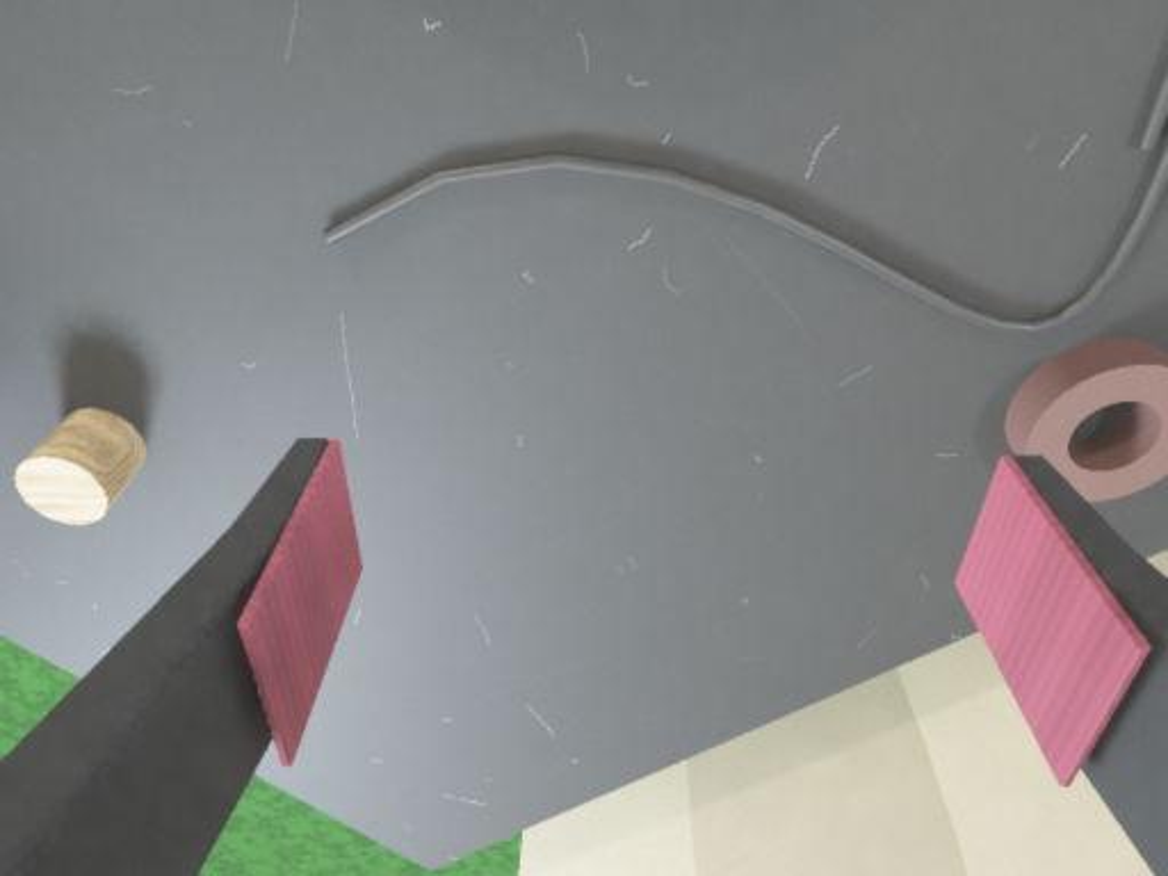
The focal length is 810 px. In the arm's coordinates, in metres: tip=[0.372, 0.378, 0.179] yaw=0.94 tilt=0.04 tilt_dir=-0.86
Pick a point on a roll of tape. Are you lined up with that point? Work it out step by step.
Roll of tape: at (1080, 393)
Going straight down, the gripper lands at: (634, 130)
Offset right in the picture ~ 0.162 m
Offset up in the picture ~ -0.081 m
Picture right, in the arm's axes = (cos(yaw), sin(yaw)) = (cos(0.94), sin(0.94)) = (0.590, 0.808)
Picture up, in the arm's axes = (-sin(yaw), cos(yaw)) = (-0.808, 0.590)
Move = offset right * picture right + offset up * picture up = 0.162 * (0.590, 0.808) + (-0.081) * (-0.808, 0.590) = (0.161, 0.083) m
New position = tip + move = (0.372, 0.378) + (0.161, 0.083) = (0.533, 0.461) m
Length of the move = sqrt(0.161**2 + 0.083**2) = 0.181 m
Lined up (within 0.02 m)? 0.181 >= 0.02, so no
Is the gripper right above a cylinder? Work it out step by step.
Cylinder: at (80, 466)
Going straight down, the gripper lands at: (634, 130)
Offset right in the picture ~ -0.202 m
Offset up in the picture ~ -0.118 m
Picture right, in the arm's axes = (cos(yaw), sin(yaw)) = (cos(0.94), sin(0.94)) = (0.590, 0.808)
Picture up, in the arm's axes = (-sin(yaw), cos(yaw)) = (-0.808, 0.590)
Move = offset right * picture right + offset up * picture up = -0.202 * (0.590, 0.808) + (-0.118) * (-0.808, 0.590) = (-0.024, -0.233) m
New position = tip + move = (0.372, 0.378) + (-0.024, -0.233) = (0.348, 0.145) m
Length of the move = sqrt((-0.024)**2 + (-0.233)**2) = 0.234 m
Lined up (within 0.02 m)? 0.234 >= 0.02, so no
